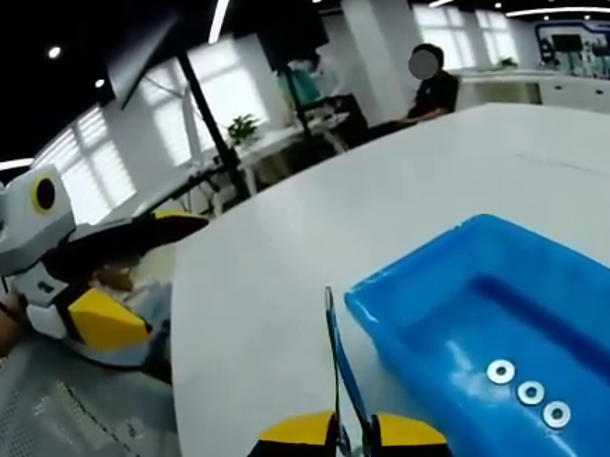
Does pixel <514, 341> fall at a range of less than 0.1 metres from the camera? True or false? False
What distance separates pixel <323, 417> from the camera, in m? 0.087 metres
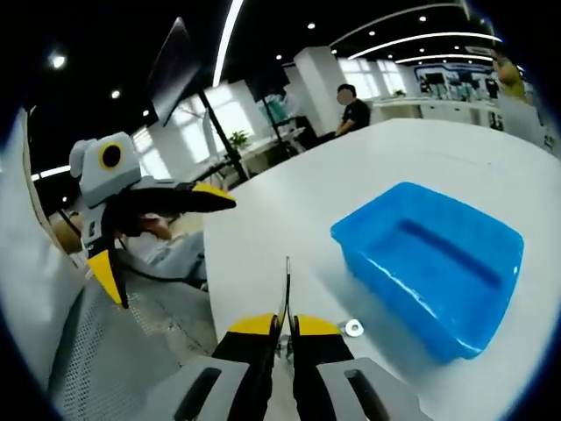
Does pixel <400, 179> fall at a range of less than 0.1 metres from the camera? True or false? False
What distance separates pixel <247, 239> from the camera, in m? 0.328 metres
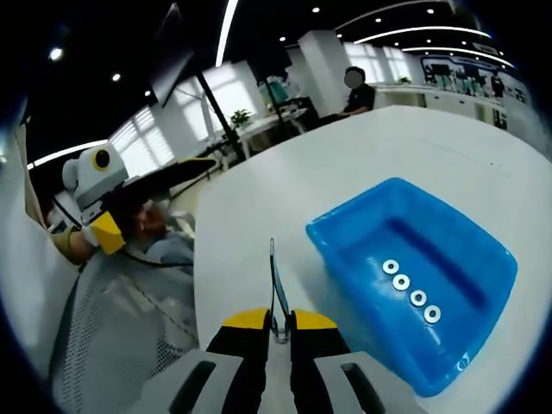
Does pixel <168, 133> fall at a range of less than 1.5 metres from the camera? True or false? False
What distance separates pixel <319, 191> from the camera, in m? 0.306 metres
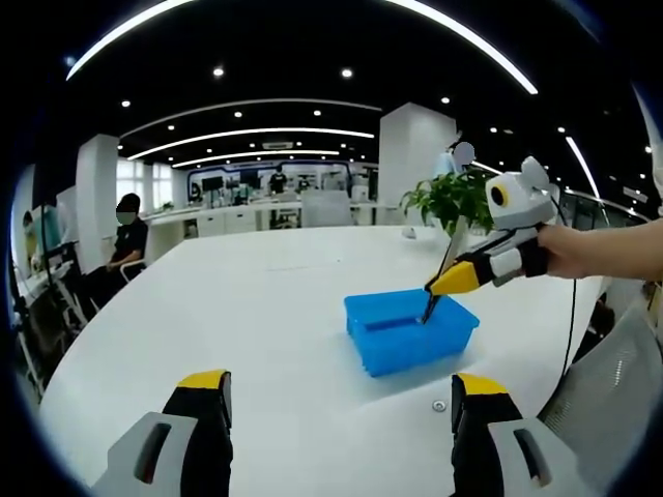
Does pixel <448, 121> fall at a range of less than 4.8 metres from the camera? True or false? True
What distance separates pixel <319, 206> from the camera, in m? 1.836 metres
